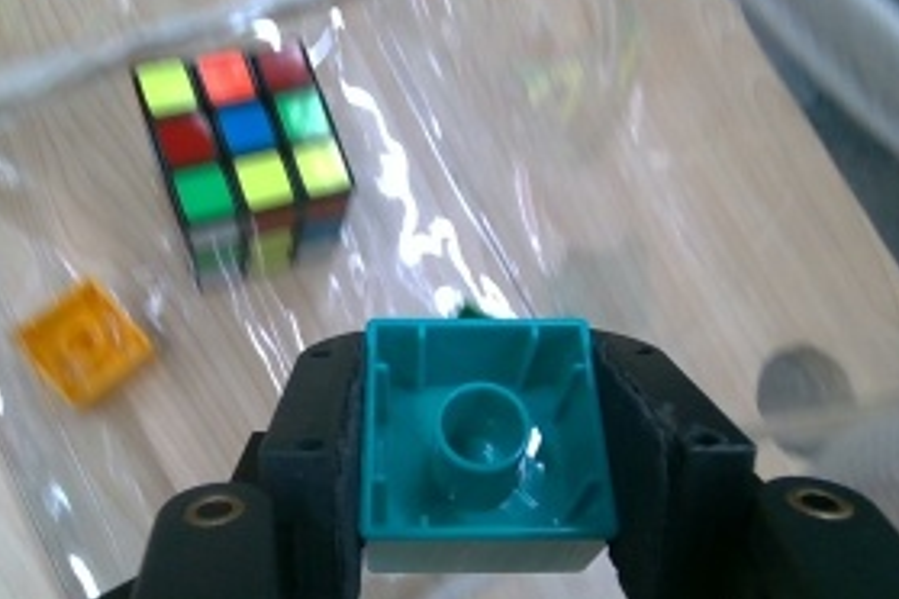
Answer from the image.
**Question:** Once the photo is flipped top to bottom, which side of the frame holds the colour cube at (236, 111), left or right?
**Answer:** left

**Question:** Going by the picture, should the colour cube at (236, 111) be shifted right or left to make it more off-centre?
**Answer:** left

